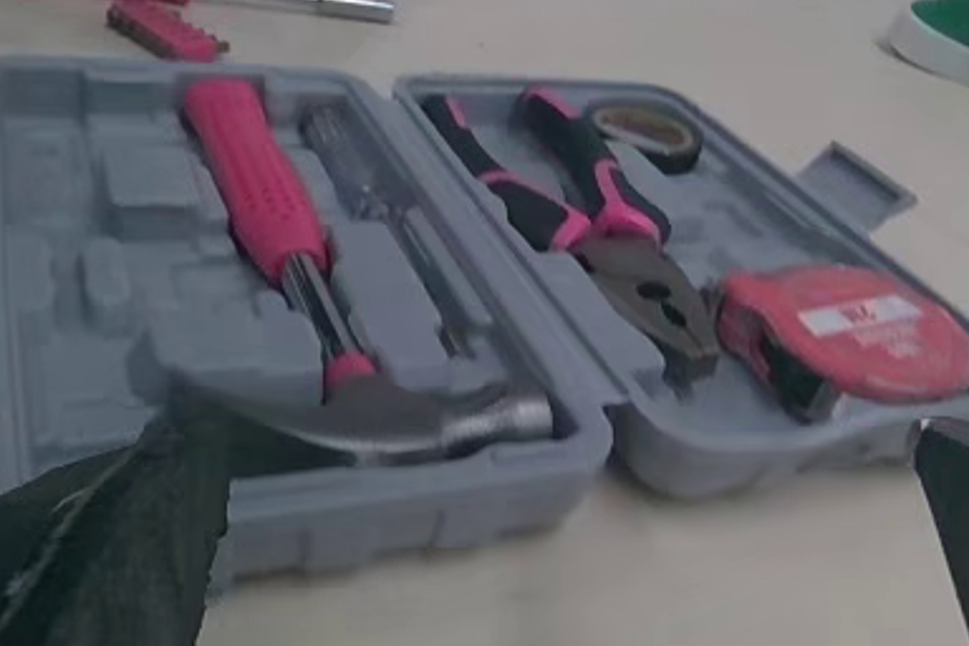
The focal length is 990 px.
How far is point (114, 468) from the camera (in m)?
0.079
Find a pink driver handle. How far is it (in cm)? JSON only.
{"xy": [273, 220], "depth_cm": 24.8}
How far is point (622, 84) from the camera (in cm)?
37.7
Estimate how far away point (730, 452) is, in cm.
20.7
